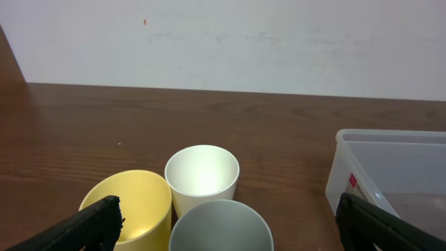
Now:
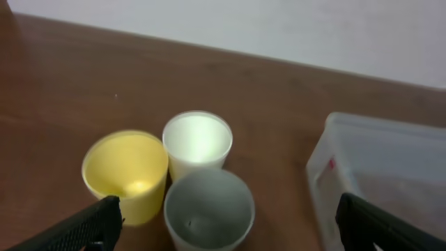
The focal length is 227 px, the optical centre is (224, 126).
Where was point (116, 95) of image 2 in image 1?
[119, 142]
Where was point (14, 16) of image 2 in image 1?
[28, 86]
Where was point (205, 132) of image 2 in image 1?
[210, 164]
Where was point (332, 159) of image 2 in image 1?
[351, 177]
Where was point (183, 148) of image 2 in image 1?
[187, 182]
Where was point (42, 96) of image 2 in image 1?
[46, 151]
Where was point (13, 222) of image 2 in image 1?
out of view
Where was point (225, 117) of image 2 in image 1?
[231, 152]
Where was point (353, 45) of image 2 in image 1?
[348, 70]
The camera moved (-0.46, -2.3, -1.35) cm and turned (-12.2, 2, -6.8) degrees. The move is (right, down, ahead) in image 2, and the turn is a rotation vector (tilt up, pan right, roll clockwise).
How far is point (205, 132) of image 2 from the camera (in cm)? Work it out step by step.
Same point in image 1: (210, 164)
Lens distortion: small
Corrected for the turn = (210, 164) rotated by (12.2, -2, 6.8) degrees = (201, 113)
Shift in y = 113 - 132 = -19 px
Pixels from centre = 113 - 126 = -13 px
Depth = (focal length * move down - pixels from centre * move ahead) / shift = (227 * (-2.3) - (-13) * (-1.35)) / (-19) = (-522.1 - 17.55) / (-19) = -539.65 / (-19) = 28.4 cm
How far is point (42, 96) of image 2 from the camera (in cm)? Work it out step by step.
Same point in image 1: (46, 151)
Lens distortion: small
Corrected for the turn = (46, 151) rotated by (12.2, -2, 6.8) degrees = (32, 80)
Shift in y = 80 - 96 = -16 px
Pixels from centre = 80 - 126 = -46 px
Depth = (focal length * move down - pixels from centre * move ahead) / shift = (227 * (-2.3) - (-46) * (-1.35)) / (-16) = (-522.1 - 62.1) / (-16) = -584.2 / (-16) = 36.5 cm
